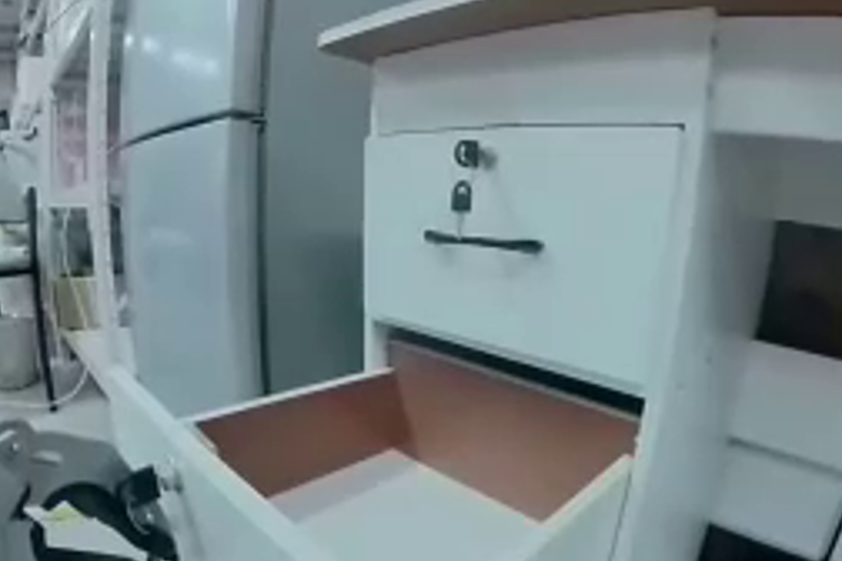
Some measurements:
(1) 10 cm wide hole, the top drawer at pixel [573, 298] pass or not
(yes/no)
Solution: no
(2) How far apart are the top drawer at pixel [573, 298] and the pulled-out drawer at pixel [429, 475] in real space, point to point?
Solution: 26 cm
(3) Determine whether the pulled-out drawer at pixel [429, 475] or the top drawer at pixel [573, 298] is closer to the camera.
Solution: the top drawer
